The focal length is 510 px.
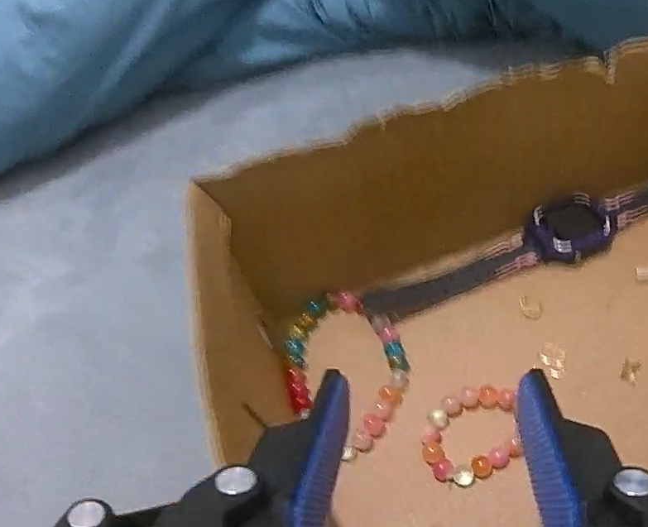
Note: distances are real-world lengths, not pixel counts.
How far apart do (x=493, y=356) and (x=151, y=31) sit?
1.385 feet

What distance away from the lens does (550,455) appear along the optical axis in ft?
0.270

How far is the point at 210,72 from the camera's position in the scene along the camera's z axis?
0.515 metres

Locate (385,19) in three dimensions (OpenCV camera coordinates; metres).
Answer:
(0.053, -0.244, 0.468)

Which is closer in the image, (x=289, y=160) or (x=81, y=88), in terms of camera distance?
(x=289, y=160)

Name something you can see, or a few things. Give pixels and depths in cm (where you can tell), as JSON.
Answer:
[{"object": "pink bead bracelet", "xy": [472, 440]}, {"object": "cardboard box", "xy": [427, 138], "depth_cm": 23.8}]

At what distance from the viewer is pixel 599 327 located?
0.788 ft

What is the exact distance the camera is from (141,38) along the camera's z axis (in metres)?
0.443

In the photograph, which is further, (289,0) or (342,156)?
(289,0)

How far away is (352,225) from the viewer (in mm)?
264

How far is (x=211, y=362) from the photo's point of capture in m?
0.160

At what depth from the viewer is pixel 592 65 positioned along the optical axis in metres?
0.226

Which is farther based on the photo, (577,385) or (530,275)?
(530,275)

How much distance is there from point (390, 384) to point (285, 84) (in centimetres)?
35.1

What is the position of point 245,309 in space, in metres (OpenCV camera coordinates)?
(-0.037, 0.022, 0.239)

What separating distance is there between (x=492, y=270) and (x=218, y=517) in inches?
9.39

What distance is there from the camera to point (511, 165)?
261 mm

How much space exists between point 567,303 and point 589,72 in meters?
0.127
